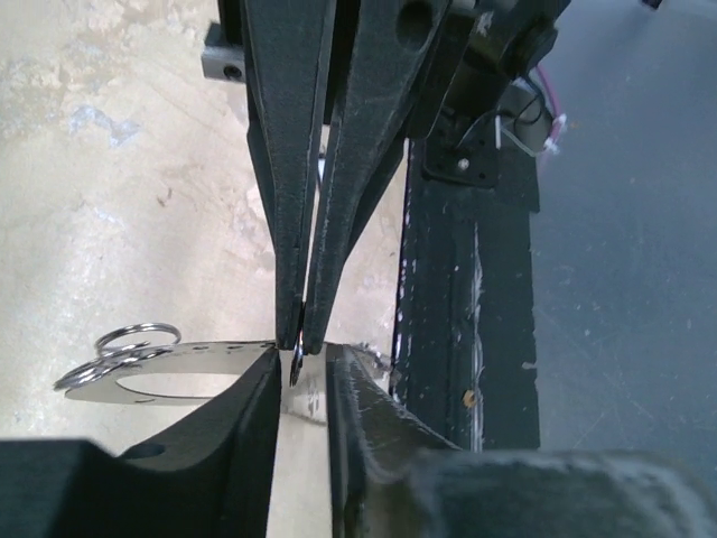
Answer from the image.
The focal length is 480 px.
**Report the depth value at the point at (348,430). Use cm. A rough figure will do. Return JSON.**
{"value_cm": 8}

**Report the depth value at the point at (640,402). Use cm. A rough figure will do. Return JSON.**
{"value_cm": 38}

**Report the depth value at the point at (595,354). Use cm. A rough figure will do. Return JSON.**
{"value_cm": 39}

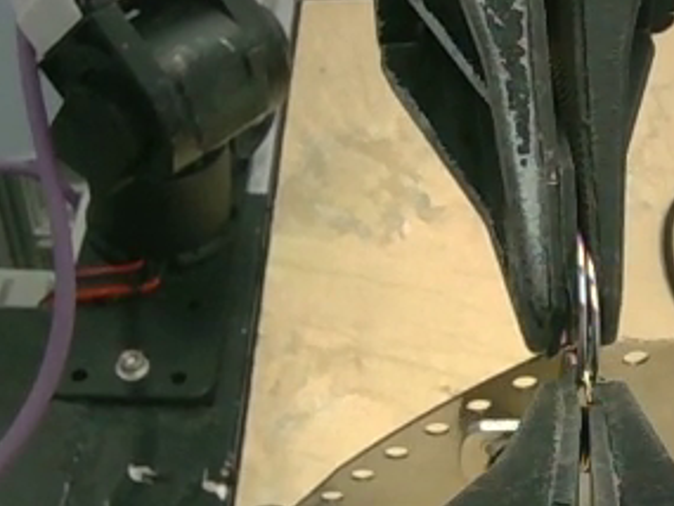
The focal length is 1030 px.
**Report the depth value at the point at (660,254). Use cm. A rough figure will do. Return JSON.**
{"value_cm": 55}

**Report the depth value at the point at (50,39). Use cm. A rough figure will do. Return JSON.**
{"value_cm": 44}

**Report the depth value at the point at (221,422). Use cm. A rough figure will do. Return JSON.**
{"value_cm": 48}

